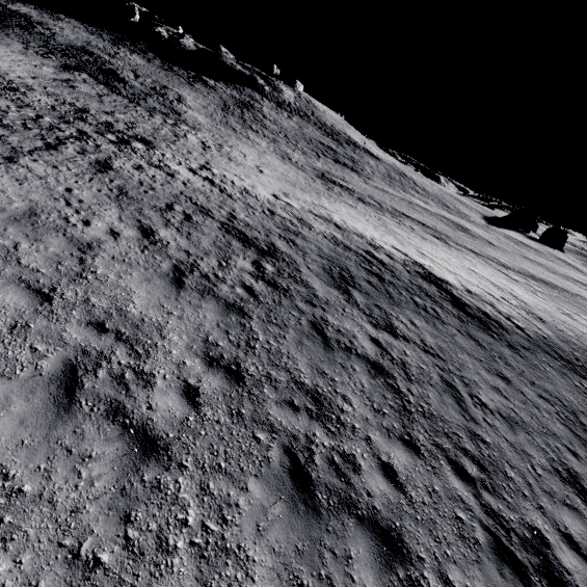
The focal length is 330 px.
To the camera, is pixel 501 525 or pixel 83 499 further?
pixel 501 525

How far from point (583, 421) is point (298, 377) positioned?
9.80 metres

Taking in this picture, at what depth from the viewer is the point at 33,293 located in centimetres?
662

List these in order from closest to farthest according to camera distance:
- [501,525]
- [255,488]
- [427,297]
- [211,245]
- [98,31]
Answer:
[255,488]
[501,525]
[211,245]
[427,297]
[98,31]

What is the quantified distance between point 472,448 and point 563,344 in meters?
11.5

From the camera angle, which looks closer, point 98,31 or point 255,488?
point 255,488

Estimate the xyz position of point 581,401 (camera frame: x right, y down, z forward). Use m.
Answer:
(10.03, 3.76, 11.50)

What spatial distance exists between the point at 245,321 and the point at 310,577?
524 centimetres

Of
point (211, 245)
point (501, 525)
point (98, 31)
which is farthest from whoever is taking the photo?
point (98, 31)

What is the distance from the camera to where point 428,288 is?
15.5 m

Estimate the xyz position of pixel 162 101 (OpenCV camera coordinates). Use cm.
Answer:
(-1452, -2132, 3734)

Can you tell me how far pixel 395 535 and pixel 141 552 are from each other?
12.9 feet

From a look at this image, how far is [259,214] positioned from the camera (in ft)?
52.4

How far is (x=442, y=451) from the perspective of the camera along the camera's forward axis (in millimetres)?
7354

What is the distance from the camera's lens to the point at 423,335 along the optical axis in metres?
11.5

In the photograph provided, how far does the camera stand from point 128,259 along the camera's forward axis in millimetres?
8699

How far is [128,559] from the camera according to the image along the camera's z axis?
3.98 metres

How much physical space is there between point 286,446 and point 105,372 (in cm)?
346

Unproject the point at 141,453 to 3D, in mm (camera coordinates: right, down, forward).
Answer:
(-2292, 2417, 4979)

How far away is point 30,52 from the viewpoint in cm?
3255

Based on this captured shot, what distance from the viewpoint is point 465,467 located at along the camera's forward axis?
23.8 feet

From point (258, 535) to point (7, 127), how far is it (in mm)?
17763

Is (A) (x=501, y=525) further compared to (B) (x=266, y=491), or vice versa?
(A) (x=501, y=525)
